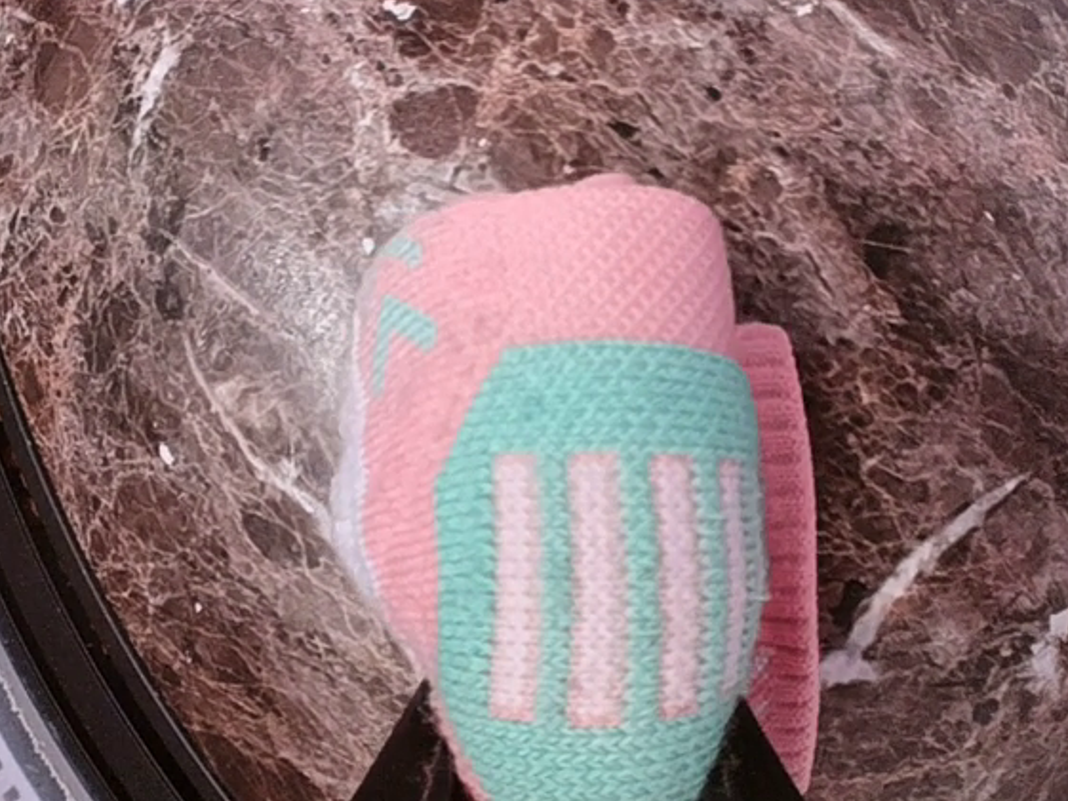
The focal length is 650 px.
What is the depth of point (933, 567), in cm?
10.1
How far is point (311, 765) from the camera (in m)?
0.121
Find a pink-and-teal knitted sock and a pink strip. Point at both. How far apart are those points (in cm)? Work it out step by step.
Pink-and-teal knitted sock: pixel (575, 499), depth ≈ 5.7 cm
Pink strip: pixel (600, 573), depth ≈ 5.6 cm
Gap across the image ≈ 0.7 cm
Depth gap = 5.7 − 5.6 = 0.1 cm
Total distance = √(gap across the image² + depth gap²) = √(0.7² + 0.1²) = 0.7 cm
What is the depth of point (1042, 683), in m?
0.099
